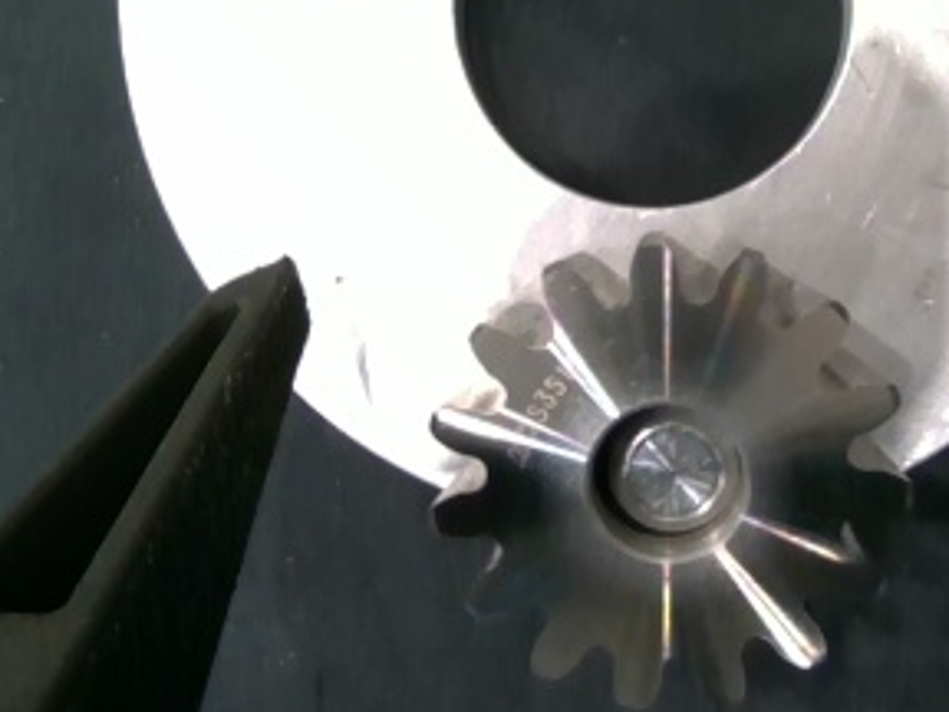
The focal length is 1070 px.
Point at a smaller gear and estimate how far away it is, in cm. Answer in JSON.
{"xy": [673, 486], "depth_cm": 10.7}
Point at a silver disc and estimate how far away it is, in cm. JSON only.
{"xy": [944, 209], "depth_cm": 13.6}
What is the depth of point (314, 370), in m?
0.142
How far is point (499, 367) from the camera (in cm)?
10.9
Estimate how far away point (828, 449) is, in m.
0.105
